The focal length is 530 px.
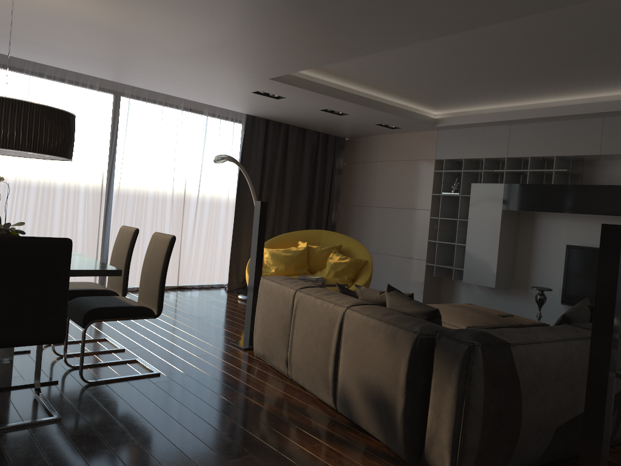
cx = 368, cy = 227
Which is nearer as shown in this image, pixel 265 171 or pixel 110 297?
pixel 110 297

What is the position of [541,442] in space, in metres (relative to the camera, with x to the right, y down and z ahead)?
(0.85, 1.06, 2.64)

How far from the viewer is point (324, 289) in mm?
3739

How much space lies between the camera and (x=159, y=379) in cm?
358

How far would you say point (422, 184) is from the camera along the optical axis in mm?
7469

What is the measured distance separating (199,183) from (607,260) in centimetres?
614

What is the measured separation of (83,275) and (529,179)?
15.9ft

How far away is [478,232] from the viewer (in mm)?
6746

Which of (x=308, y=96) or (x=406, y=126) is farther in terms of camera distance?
(x=406, y=126)

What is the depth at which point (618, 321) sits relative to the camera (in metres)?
2.37

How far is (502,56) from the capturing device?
457 cm

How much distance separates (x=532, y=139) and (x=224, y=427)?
4.81 m

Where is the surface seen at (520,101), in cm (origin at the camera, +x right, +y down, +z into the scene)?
(172, -144, 606)

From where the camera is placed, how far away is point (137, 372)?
3.70m

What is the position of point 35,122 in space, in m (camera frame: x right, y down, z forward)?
(-2.01, -0.63, 3.21)

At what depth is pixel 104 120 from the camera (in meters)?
6.45

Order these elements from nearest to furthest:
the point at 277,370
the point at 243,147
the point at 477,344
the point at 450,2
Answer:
the point at 477,344 → the point at 450,2 → the point at 277,370 → the point at 243,147

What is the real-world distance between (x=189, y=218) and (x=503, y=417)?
5.94 metres

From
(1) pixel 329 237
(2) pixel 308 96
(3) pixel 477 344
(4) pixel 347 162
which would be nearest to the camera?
(3) pixel 477 344

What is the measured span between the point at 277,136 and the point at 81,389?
5.31 meters

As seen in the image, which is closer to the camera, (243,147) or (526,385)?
(526,385)

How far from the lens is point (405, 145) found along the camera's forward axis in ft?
25.4

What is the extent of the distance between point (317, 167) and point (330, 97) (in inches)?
109
